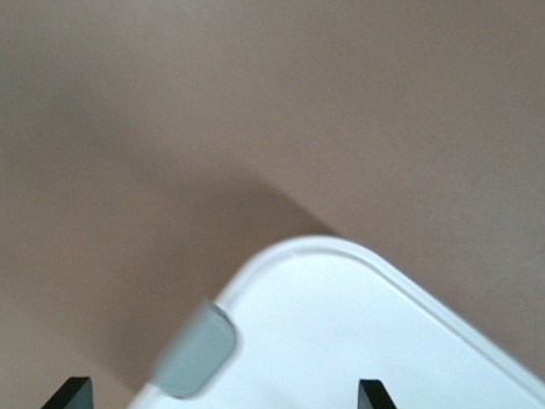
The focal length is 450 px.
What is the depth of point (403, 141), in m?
0.399
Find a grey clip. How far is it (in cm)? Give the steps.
Location: (194, 349)
Opposite edges: (174, 337), (218, 372)
Apparent size = √((218 - 174)² + (372 - 337)²) = 56 px
Actual size ≈ 3.5 cm
Distance = focal length × actual size / apparent size = 450 × 3.5 / 56 = 28.1 cm
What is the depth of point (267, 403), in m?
0.281
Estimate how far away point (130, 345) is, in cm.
45.7
